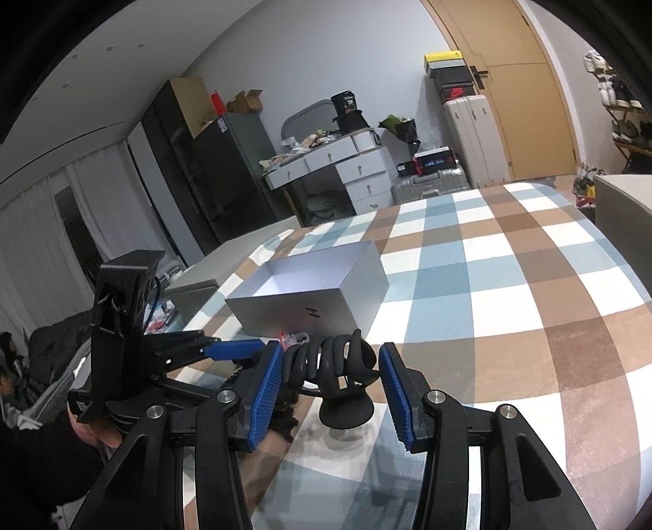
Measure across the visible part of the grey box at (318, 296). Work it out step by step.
Actual span ~ 19.7 cm
Endpoints: (234, 314), (388, 283)
Span in pixels = sqrt((388 - 234)**2 + (314 - 283)**2) = 157 px
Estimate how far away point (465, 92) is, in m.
1.10
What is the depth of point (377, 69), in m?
1.46
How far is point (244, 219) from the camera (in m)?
2.22
